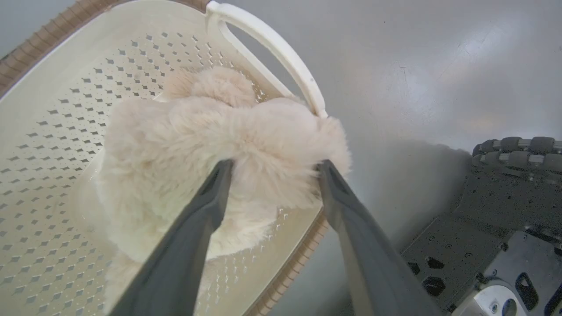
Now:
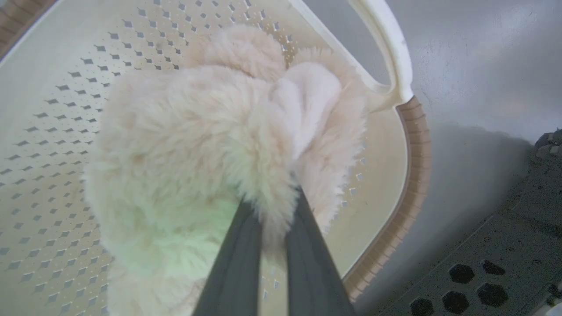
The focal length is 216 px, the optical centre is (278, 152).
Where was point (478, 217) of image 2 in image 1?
[427, 220]
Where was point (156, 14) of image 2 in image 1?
[134, 53]
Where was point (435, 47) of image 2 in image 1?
[378, 74]
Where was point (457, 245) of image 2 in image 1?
[408, 245]
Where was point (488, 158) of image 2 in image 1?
[431, 167]
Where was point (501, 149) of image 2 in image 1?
[442, 159]
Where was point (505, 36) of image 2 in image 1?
[439, 64]
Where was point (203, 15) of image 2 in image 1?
[174, 52]
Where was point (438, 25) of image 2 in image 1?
[379, 56]
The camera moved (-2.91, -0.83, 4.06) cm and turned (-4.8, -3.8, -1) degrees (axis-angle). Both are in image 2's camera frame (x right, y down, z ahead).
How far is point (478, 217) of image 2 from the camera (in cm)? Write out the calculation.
Same point in image 1: (427, 220)
Lens distortion: too large to triangulate
Estimated depth ≈ 33.1 cm
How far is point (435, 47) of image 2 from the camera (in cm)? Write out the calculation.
Same point in image 1: (378, 74)
Lens distortion: too large to triangulate
Estimated depth ≈ 29.7 cm
